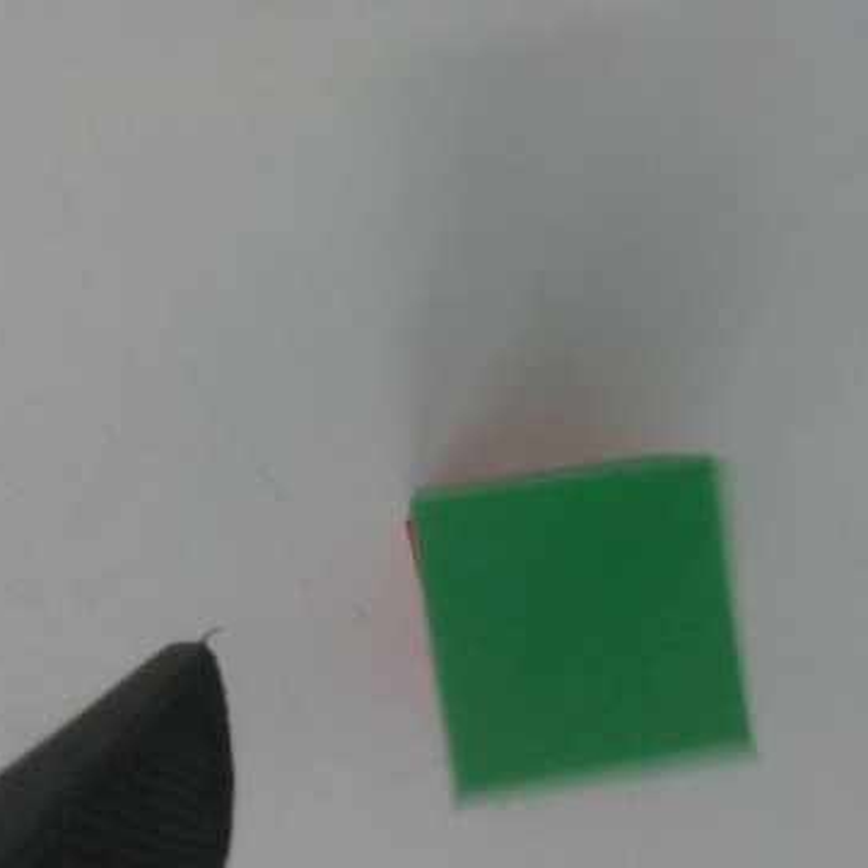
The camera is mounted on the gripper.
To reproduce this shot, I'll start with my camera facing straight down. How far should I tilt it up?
1°.
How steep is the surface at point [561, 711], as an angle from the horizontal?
4°.
